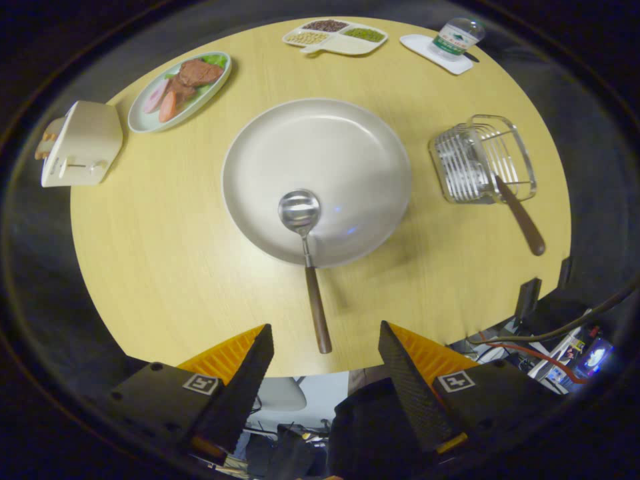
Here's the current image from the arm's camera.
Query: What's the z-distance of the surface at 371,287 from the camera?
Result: 251mm
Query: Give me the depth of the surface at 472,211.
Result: 233mm
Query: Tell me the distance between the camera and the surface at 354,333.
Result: 261mm
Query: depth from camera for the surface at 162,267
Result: 257mm
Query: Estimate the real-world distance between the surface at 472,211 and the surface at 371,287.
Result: 176mm
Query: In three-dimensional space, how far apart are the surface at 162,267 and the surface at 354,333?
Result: 293mm
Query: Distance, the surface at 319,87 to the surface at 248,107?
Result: 97mm
